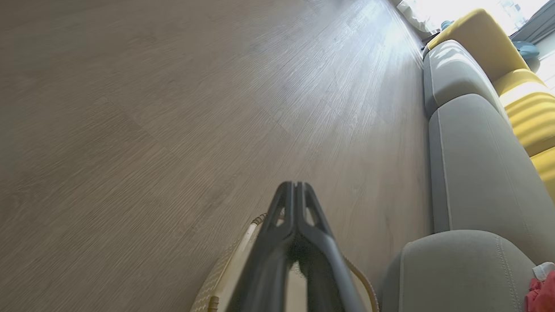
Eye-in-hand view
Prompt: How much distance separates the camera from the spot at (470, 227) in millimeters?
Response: 885 mm.

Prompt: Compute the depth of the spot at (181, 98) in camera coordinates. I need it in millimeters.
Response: 667 mm.

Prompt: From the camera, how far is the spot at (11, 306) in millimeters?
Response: 363 mm.

